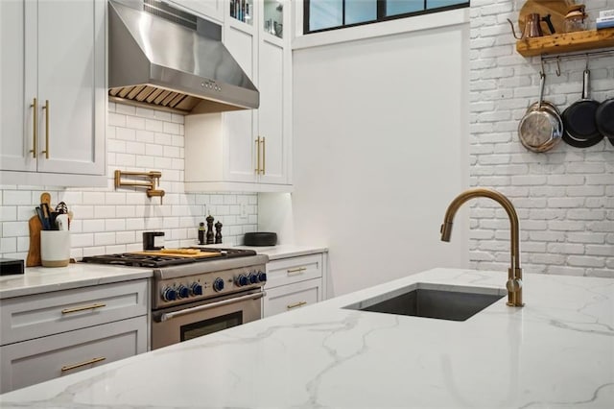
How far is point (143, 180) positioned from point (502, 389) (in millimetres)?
3227

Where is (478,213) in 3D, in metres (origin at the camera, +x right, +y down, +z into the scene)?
(1.17, 0.06, 4.05)

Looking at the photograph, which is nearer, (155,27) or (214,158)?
(155,27)

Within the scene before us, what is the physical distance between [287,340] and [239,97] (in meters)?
2.61

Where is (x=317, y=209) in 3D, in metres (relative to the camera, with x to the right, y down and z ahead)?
(0.08, 0.04, 4.79)

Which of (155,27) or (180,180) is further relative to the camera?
(180,180)

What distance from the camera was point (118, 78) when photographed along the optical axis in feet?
10.5

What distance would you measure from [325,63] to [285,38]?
1.28ft

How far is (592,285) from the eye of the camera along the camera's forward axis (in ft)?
7.99

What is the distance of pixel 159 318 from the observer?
9.91 feet

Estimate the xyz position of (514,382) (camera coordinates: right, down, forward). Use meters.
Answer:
(0.40, 0.34, 1.13)

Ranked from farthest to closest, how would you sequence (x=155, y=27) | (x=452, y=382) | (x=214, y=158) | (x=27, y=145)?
1. (x=214, y=158)
2. (x=155, y=27)
3. (x=27, y=145)
4. (x=452, y=382)

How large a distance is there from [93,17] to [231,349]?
243 centimetres

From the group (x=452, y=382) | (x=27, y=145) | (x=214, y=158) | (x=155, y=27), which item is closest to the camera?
(x=452, y=382)

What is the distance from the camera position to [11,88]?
273 cm

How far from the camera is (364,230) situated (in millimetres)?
4555

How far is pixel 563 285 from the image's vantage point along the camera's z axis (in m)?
2.41

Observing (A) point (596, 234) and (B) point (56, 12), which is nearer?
(B) point (56, 12)

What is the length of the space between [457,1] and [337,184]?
164 centimetres

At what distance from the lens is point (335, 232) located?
470 cm

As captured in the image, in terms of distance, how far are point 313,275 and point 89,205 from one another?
177 centimetres

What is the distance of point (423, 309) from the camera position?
246cm

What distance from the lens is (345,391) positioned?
3.51 feet
